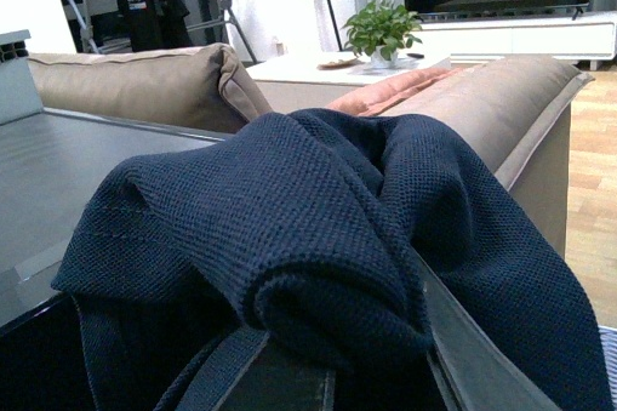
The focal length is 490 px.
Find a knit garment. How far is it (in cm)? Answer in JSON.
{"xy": [290, 223], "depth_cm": 6.3}
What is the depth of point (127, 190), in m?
0.086
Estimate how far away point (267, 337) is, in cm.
6.4
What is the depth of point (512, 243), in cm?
10.0
